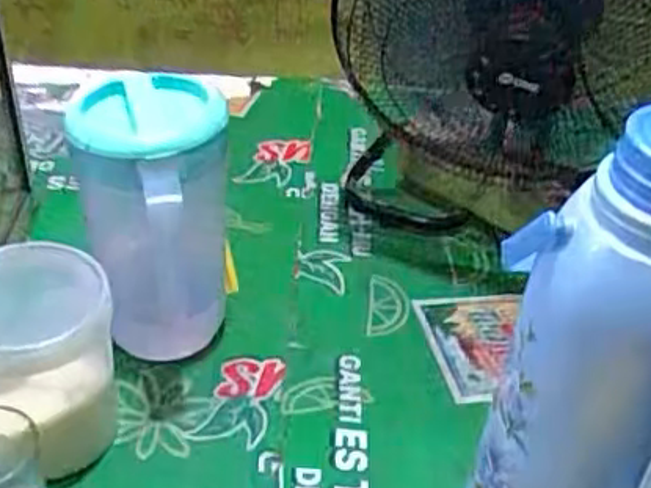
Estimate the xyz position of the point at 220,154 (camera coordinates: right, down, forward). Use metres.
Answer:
(-0.083, -0.071, 0.702)

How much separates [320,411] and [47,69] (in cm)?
65.4

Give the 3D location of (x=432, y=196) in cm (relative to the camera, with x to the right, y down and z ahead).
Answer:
(11.5, -5.1, 96.7)

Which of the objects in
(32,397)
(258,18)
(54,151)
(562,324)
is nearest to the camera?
(562,324)

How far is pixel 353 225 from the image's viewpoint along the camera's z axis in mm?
965

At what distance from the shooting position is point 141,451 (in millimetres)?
719

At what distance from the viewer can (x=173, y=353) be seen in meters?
0.796

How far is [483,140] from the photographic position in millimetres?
905

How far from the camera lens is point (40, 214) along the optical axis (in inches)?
37.30

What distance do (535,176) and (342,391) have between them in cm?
30.5

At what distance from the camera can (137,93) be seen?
718 millimetres

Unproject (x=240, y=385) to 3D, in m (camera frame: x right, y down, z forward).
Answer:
(-0.074, 0.123, 0.775)

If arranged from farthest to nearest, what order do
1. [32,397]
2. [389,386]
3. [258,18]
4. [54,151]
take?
[258,18] > [54,151] > [389,386] > [32,397]

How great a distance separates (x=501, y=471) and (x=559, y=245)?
166 millimetres

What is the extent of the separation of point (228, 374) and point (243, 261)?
0.150m

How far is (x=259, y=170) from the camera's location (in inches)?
40.86

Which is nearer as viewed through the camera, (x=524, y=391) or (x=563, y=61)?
(x=524, y=391)

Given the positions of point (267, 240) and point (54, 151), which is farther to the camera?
point (54, 151)

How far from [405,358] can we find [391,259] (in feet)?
0.450

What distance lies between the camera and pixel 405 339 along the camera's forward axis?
0.843m

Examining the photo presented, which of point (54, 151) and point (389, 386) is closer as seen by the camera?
point (389, 386)

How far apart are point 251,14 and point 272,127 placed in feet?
2.274

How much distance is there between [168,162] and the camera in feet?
2.235
